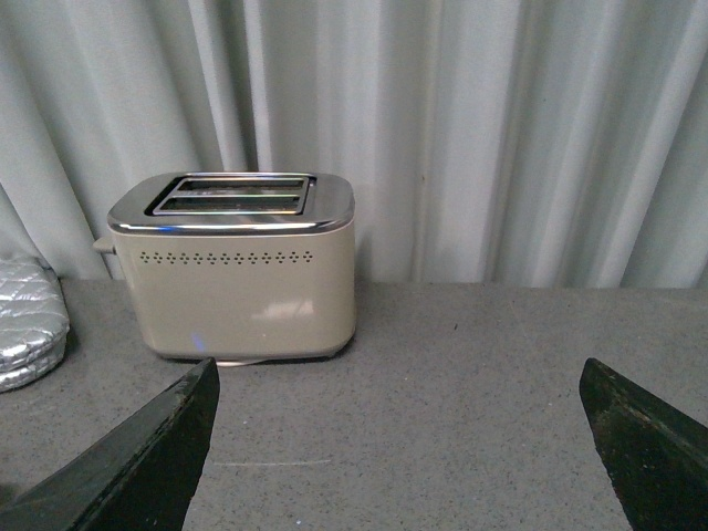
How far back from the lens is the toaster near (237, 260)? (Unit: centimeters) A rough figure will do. ~43 centimeters
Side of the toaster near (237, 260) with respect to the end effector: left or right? Left
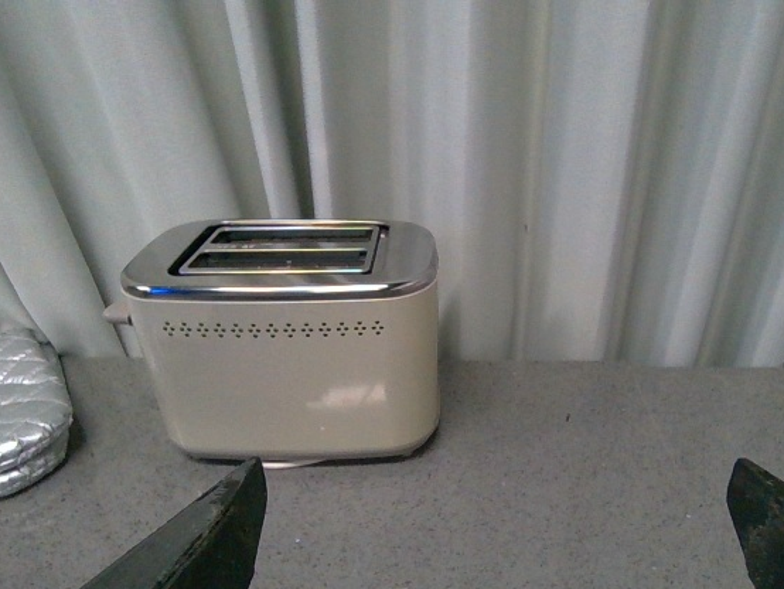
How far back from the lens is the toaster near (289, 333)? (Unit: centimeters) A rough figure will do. ~43 centimeters
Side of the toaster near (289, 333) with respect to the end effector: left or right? Left
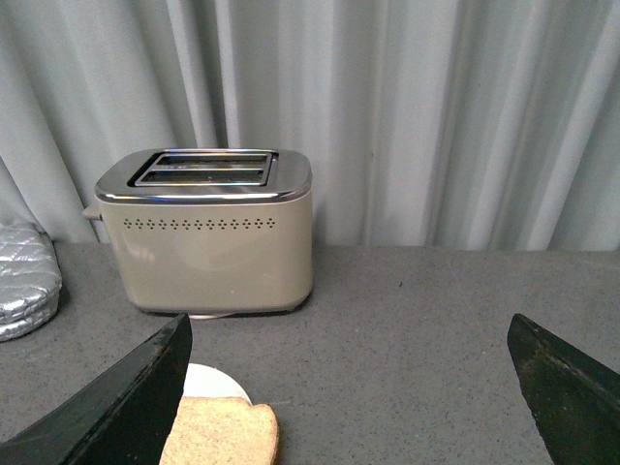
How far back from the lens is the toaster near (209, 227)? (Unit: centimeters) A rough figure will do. ~43 centimeters
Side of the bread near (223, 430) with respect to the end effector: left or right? Left
